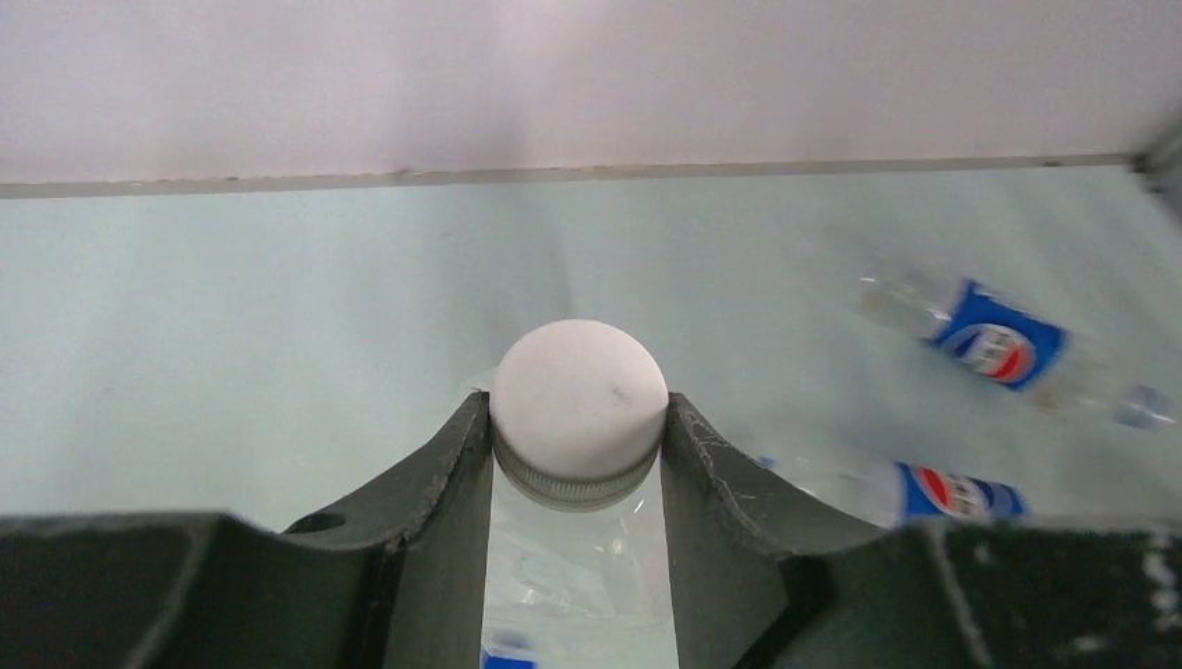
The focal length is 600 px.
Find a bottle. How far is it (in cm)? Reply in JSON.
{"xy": [933, 305], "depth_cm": 45.5}
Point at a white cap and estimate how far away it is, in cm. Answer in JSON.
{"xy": [580, 393], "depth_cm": 13.1}
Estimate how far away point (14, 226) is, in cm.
44.9
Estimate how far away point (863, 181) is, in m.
0.584
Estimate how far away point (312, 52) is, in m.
0.422
